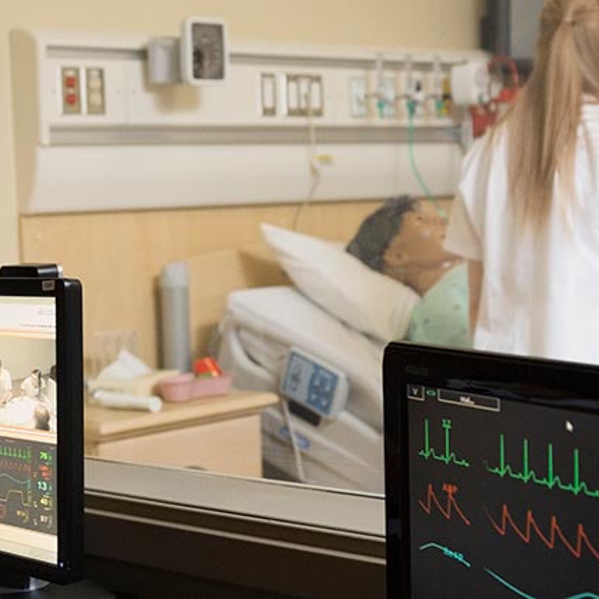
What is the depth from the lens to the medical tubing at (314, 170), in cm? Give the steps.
Edge pixels: (315, 117), (298, 229)
Actual size parallel to the image plane ≈ 28.6 cm
Size in pixels = √((315 − 298)² + (229 − 117)²) = 113 px
Focal length ≈ 1380 px
Depth = focal length × actual size ÷ size in pixels = 1380 × 28.6 ÷ 113 = 349.3 cm
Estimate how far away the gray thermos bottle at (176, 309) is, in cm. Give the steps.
Edge pixels: (173, 262), (176, 370)
Actual size parallel to the image plane ≈ 26.1 cm
Size in pixels = √((176 − 173)² + (370 − 262)²) = 108 px
Depth = focal length × actual size ÷ size in pixels = 1380 × 26.1 ÷ 108 = 333.5 cm
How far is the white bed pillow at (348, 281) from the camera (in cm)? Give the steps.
Edge pixels: (259, 227), (410, 319)
Actual size parallel to the image plane ≈ 39.9 cm
Size in pixels = √((410 − 259)² + (319 − 227)²) = 177 px
Depth = focal length × actual size ÷ size in pixels = 1380 × 39.9 ÷ 177 = 311.1 cm
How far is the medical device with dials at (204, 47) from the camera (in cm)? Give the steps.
Edge pixels: (204, 18), (204, 83)
Actual size parallel to the image plane ≈ 15.6 cm
Size in pixels = 83 − 18 = 65 px
Depth = focal length × actual size ÷ size in pixels = 1380 × 15.6 ÷ 65 = 331.2 cm
